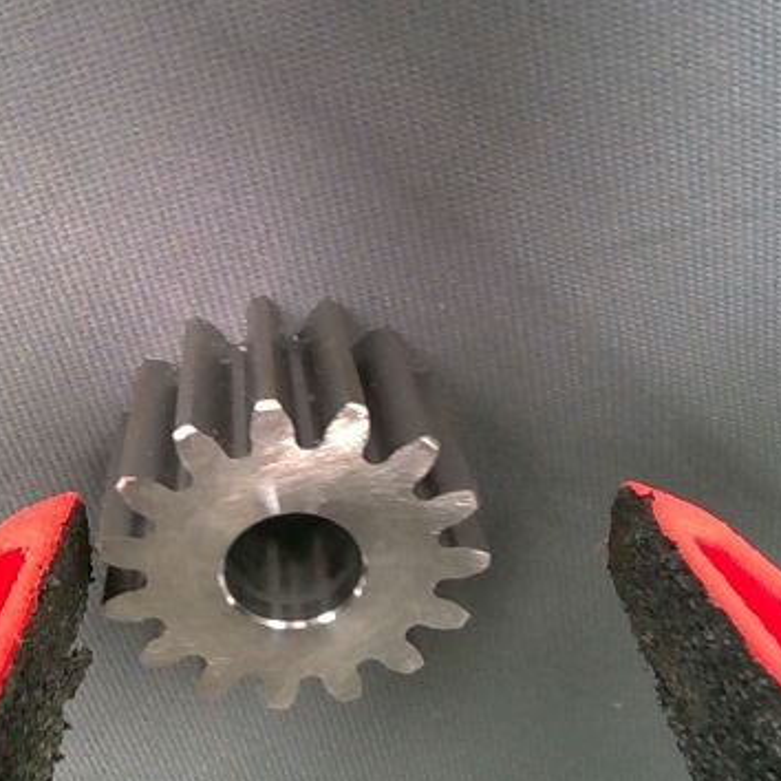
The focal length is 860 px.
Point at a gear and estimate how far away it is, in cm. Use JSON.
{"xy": [292, 501], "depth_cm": 8.4}
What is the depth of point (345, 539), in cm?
9.6
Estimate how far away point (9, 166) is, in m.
0.094
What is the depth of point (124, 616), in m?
0.089
